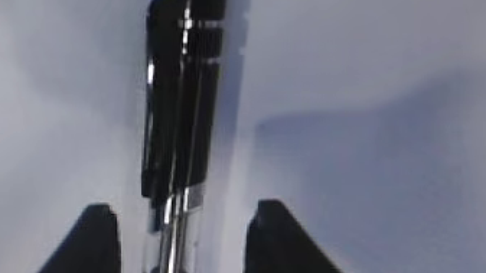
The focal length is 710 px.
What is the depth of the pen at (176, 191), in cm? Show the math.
Physical span ≈ 1.3 cm
Opposite edges: (142, 189), (204, 194)
Span in the image = √((204 − 142)² + (194 − 189)²) = 62 px
Distance from the camera = focal length × physical span ÷ span in the image = 710 × 1.3 ÷ 62 = 14.9 cm
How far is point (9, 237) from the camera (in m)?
0.17
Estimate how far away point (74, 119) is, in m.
0.16
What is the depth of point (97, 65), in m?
0.15
